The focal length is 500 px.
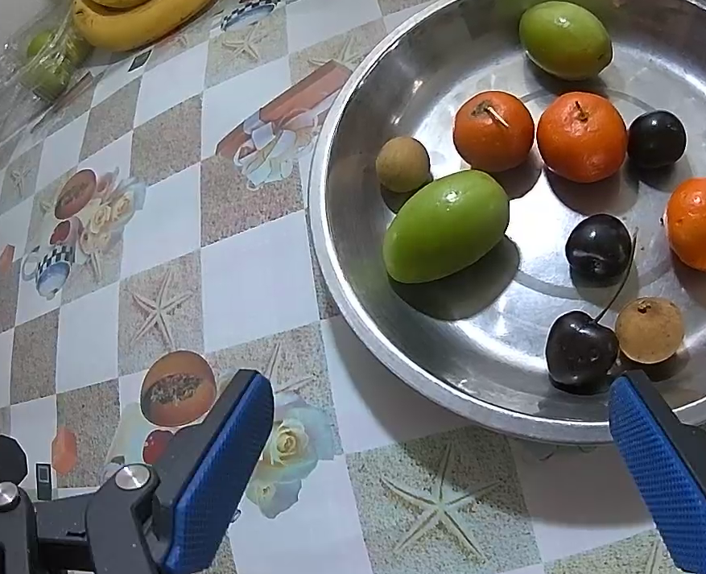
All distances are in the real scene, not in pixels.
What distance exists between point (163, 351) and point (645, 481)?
9.30 inches

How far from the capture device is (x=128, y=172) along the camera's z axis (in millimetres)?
322

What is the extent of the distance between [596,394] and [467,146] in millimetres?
116

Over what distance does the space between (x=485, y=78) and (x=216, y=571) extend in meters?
0.283

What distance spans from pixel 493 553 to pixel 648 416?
11.0 centimetres

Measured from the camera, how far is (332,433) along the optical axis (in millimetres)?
205

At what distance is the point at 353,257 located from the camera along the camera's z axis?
201 millimetres

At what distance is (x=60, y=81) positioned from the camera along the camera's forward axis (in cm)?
41.4

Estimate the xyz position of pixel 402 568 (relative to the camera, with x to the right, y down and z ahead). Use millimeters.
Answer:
(15, 113, 175)

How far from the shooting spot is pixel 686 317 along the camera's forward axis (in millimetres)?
164

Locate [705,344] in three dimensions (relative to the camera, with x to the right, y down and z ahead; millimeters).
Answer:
(135, 26, 156)

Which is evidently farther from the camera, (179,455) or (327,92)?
(327,92)

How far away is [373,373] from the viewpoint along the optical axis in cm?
20.7

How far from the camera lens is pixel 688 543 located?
60 mm

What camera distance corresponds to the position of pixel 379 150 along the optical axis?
0.232m

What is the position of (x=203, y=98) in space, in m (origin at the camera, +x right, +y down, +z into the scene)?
(-0.107, -0.126, 0.314)

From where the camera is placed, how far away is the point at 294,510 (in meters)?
0.199

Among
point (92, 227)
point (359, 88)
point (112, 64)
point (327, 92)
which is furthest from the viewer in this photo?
point (112, 64)

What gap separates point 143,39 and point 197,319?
0.928 ft

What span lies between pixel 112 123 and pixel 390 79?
0.248m

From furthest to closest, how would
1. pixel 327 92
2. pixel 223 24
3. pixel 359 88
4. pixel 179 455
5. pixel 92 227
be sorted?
pixel 223 24 > pixel 92 227 > pixel 327 92 > pixel 359 88 > pixel 179 455

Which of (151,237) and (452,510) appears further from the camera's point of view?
(151,237)
